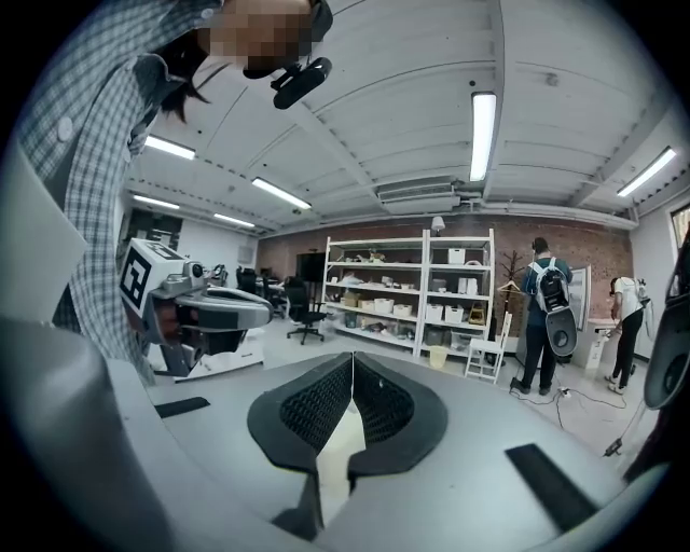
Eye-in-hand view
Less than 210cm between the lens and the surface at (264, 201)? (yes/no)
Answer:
No.
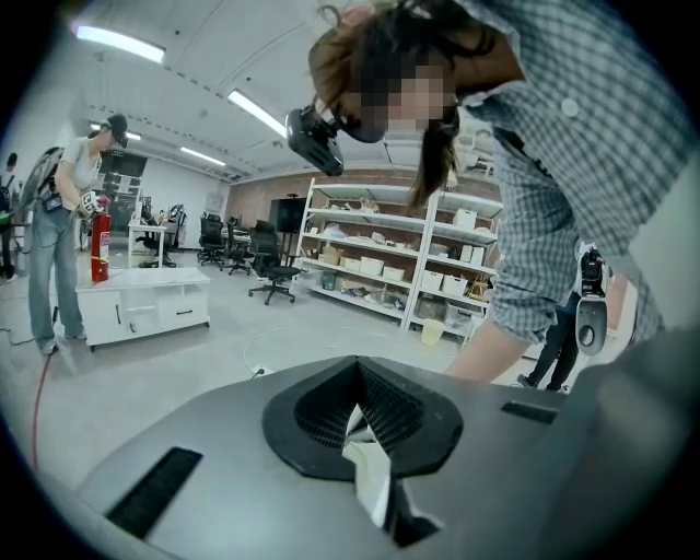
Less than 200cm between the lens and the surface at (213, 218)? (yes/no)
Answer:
No.
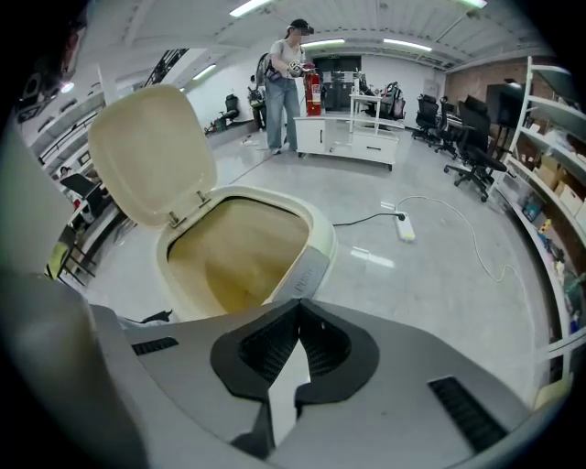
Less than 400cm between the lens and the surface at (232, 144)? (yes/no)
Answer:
Yes.
